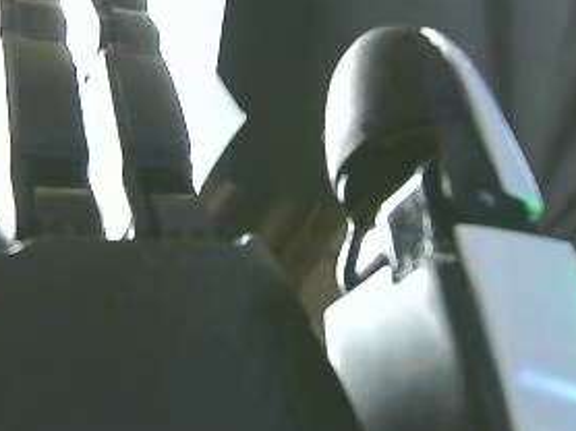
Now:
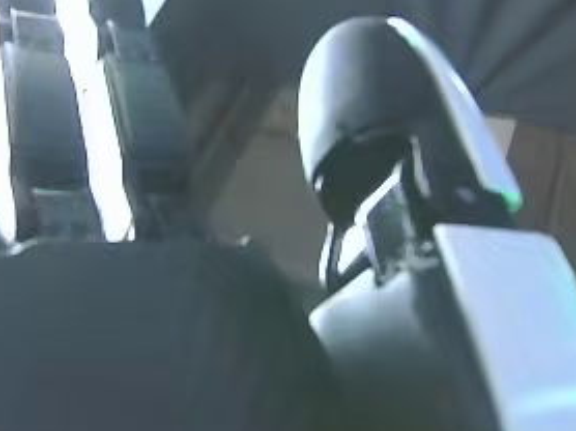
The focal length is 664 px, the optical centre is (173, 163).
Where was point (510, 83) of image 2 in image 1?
out of view
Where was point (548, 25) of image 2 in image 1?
out of view
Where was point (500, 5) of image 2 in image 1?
[571, 147]
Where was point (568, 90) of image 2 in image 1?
out of view
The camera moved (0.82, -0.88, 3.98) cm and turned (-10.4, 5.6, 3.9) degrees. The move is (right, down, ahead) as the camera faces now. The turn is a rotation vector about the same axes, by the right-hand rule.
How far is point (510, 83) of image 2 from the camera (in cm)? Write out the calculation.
Match in image 1: out of view, so can't triangulate
Estimated depth ≈ 99.2 cm
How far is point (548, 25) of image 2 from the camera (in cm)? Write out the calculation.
Match in image 1: out of view, so can't triangulate
Estimated depth ≈ 90.4 cm
